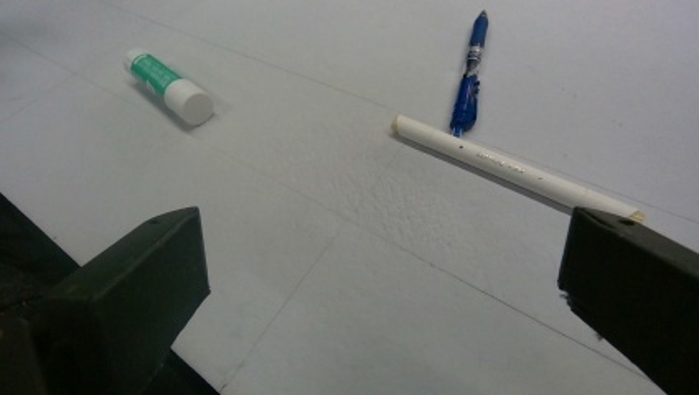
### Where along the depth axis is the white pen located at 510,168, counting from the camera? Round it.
~21 centimeters

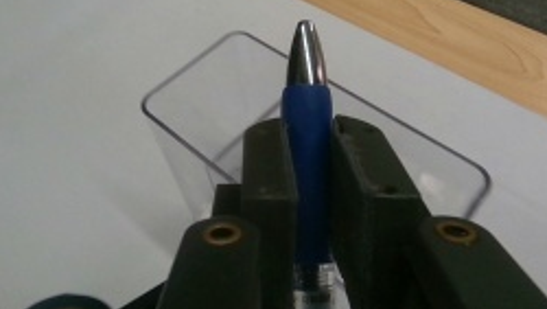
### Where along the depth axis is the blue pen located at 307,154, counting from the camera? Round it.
~10 centimeters

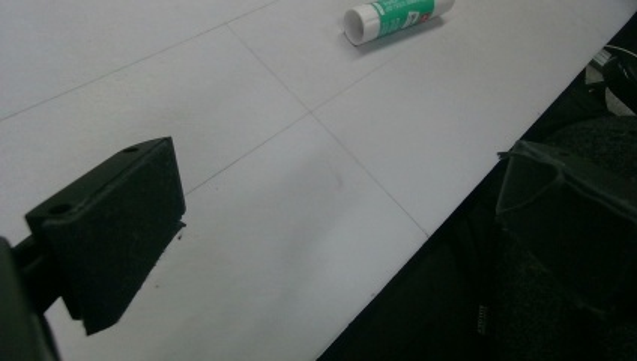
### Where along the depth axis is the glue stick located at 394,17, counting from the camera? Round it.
~24 centimeters

